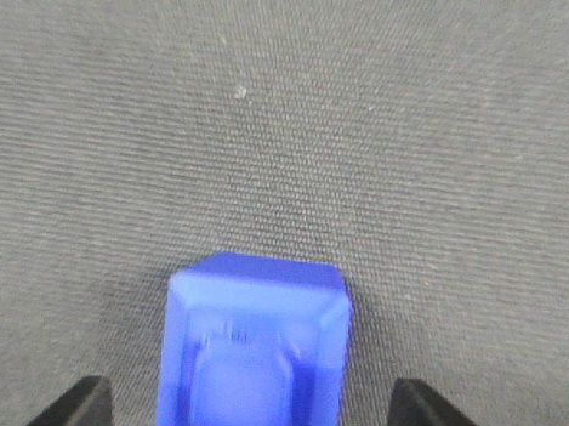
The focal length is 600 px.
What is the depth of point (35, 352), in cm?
23.3
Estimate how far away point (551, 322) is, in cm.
21.0
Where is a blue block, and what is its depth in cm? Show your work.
Location: (257, 327)
Opposite edges: (163, 349), (343, 371)
Apparent size = √((343 - 163)² + (371 - 349)²) = 181 px
Actual size ≈ 4.5 cm
Depth = focal length × actual size / apparent size = 600 × 4.5 / 181 = 14.9 cm
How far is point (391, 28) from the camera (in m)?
0.208
